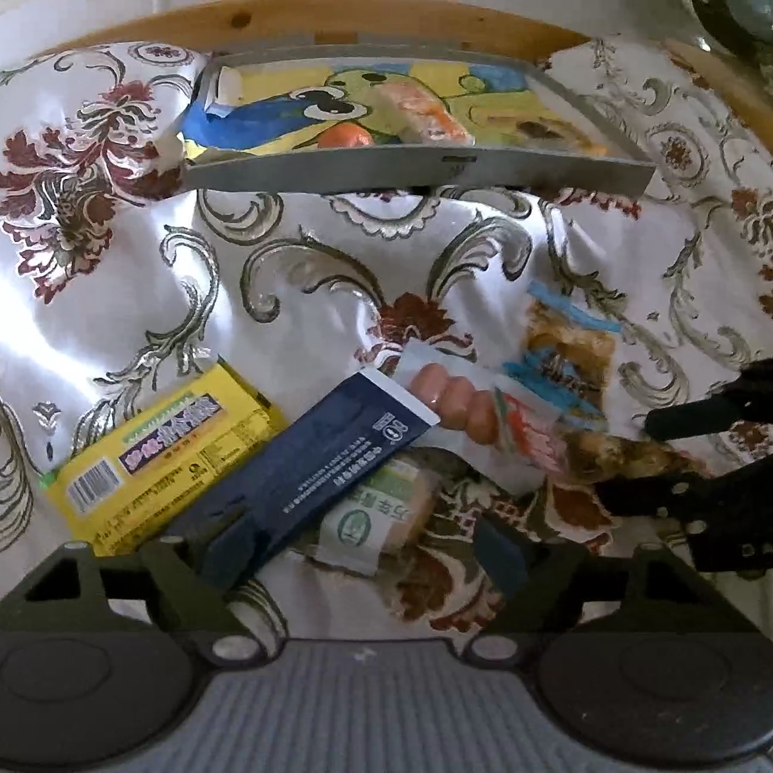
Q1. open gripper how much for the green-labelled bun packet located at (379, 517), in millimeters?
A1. Just about 29 mm.

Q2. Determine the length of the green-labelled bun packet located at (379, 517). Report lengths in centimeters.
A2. I'd put the green-labelled bun packet located at (379, 517) at 5.7 cm.

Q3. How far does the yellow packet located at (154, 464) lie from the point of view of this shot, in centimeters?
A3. Its depth is about 16.9 cm.

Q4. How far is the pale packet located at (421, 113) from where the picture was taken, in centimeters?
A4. 25.4 cm or so.

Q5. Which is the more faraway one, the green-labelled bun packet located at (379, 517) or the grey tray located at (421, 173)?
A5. The grey tray, it's more distant.

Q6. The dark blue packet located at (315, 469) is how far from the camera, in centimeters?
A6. 17.1 cm, roughly.

